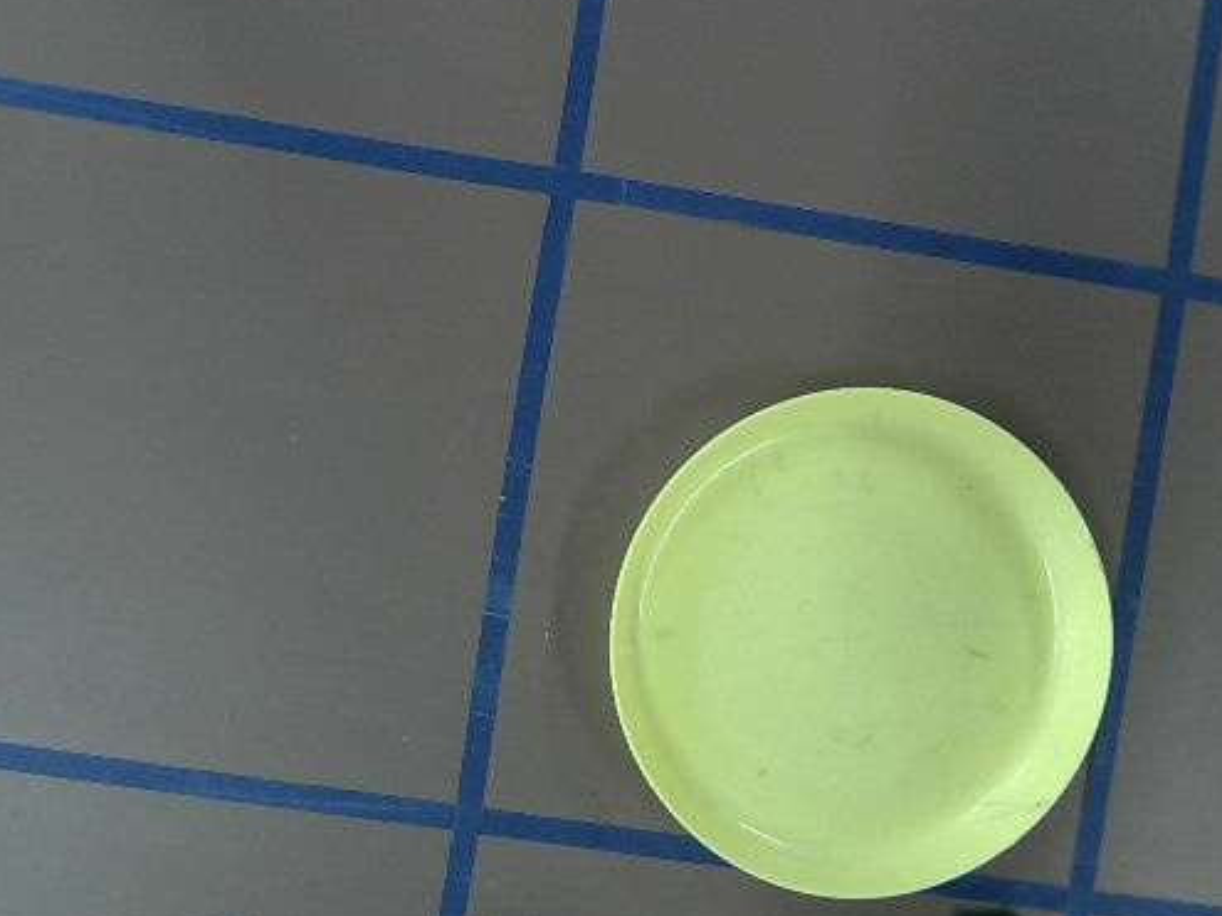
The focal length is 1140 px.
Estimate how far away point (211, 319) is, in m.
0.412
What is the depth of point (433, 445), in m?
0.418
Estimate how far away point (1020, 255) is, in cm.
42.6
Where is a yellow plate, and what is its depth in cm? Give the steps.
Location: (862, 640)
Edge pixels: (861, 388), (861, 897)
Apparent size = 897 - 388 = 509 px
Real size: about 18.5 cm
Depth = focal length * real size / apparent size = 1140 * 18.5 / 509 = 41.4 cm
